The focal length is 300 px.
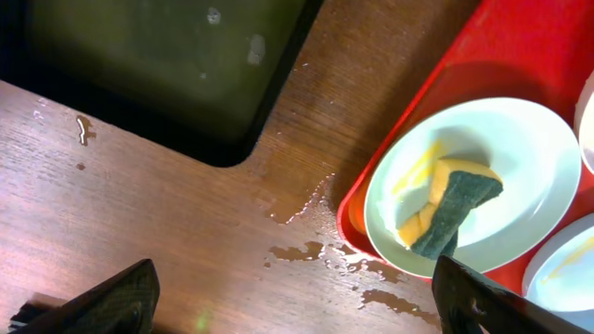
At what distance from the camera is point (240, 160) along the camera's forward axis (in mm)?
224

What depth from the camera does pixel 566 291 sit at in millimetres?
349

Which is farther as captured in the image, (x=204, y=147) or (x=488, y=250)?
(x=488, y=250)

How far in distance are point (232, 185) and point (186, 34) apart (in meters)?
0.13

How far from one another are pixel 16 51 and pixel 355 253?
32.7 cm

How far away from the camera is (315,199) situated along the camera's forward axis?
286 mm

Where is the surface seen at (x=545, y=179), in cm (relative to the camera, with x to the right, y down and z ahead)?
(23.0, 1.1, 27.6)

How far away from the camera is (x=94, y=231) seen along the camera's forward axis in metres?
0.30

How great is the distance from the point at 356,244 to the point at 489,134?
0.16m

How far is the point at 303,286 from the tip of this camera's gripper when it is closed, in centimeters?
26.2

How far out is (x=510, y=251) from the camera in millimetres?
299

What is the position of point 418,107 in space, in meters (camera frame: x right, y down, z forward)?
(0.099, -0.050, 0.246)

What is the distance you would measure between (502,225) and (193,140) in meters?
0.31

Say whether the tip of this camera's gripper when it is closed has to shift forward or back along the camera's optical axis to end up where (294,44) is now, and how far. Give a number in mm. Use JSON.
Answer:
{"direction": "forward", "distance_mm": 118}

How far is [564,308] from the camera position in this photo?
0.36m

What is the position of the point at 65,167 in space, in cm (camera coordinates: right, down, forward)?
(-20.6, -0.1, 26.5)

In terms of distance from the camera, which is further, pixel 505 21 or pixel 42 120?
pixel 42 120

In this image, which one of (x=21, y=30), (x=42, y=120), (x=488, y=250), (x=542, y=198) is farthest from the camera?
(x=488, y=250)

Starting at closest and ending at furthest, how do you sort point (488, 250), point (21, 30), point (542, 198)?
point (21, 30) < point (542, 198) < point (488, 250)

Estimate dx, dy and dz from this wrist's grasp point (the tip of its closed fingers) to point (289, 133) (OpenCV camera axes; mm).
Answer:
(-6, -63, 161)

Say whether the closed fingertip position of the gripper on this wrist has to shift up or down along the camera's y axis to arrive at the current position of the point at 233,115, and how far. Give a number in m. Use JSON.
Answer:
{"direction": "up", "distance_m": 0.076}

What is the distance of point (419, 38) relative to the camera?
225mm

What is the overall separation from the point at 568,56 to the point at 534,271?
0.22 metres

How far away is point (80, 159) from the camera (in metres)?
0.26

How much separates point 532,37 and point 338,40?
147 mm

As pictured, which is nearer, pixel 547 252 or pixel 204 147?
pixel 204 147

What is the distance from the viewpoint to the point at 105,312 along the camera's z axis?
2.75 inches
